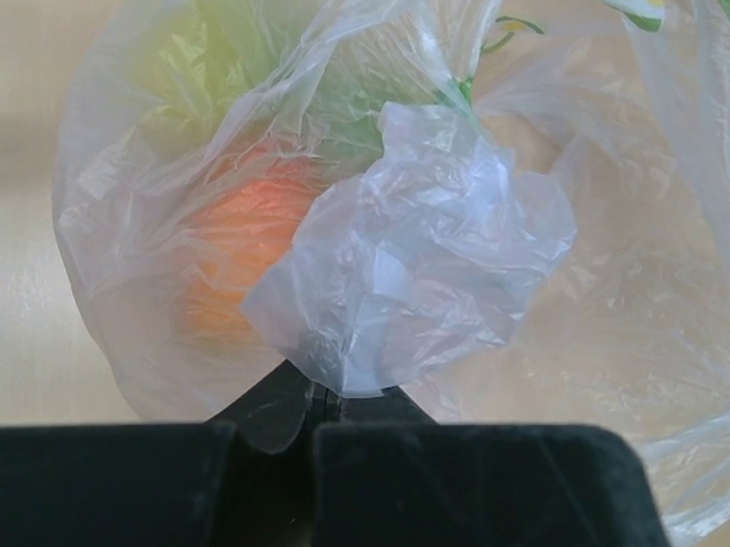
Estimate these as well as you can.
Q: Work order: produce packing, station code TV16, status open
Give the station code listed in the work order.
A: TV16
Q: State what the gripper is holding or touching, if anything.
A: A crumpled piece of translucent plastic bag
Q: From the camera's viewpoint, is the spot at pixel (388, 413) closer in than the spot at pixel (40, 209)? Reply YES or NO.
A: YES.
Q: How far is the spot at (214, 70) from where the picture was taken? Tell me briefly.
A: Roughly 0.221 m from the viewpoint.
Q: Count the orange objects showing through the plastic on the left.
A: There is one orange object.
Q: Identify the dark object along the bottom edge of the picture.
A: It is the black gripper, with its jaws pointing into the scene.
